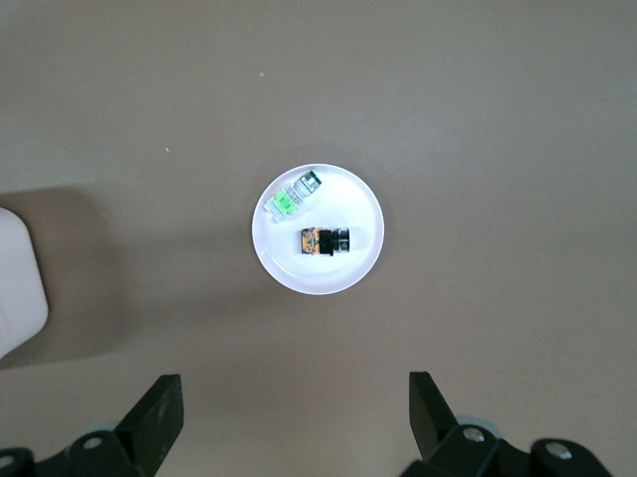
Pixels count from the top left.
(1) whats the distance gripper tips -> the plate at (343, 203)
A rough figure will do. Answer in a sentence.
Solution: The separation between the fingertips and the plate at (343, 203) measures 0.40 m.
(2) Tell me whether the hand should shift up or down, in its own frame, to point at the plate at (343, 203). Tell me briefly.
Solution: It's up in the gripper's frame.
